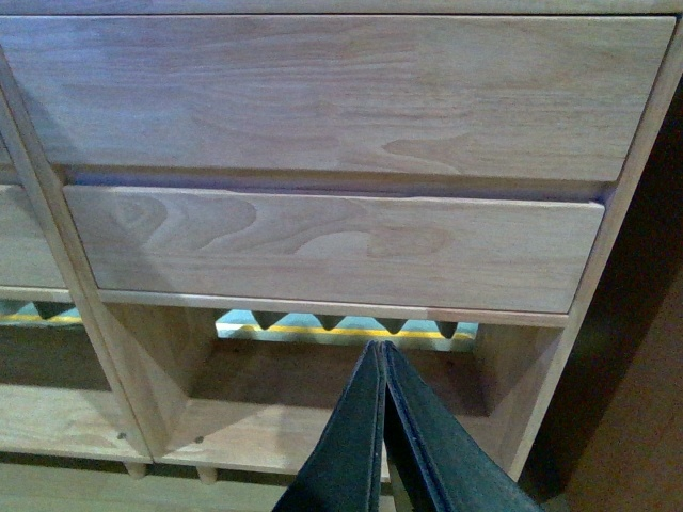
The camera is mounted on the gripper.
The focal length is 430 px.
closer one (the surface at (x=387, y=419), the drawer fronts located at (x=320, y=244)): the surface at (x=387, y=419)
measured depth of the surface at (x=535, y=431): 0.588 metres
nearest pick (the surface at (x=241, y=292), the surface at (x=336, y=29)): the surface at (x=336, y=29)
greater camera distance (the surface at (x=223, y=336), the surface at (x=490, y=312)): the surface at (x=223, y=336)
